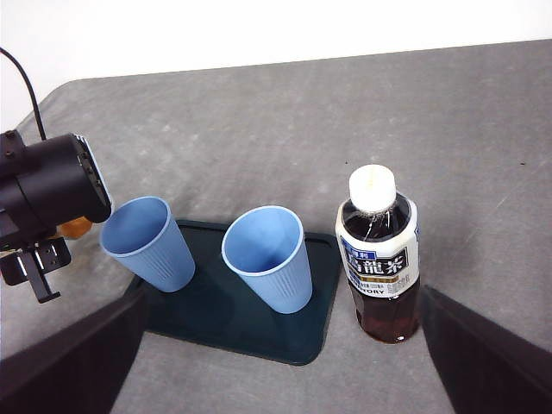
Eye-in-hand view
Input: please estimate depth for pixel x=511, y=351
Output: 3.2 in from the camera.
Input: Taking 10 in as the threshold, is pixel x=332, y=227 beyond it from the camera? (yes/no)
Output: Yes.
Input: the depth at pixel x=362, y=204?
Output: It's about 10.4 in away.
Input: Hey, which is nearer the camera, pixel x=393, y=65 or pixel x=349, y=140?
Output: Pretty sure it's pixel x=349, y=140.
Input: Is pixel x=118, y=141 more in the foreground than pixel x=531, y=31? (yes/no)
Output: No.
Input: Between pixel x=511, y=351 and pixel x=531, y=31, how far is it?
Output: Roughly 28.7 in in a straight line.
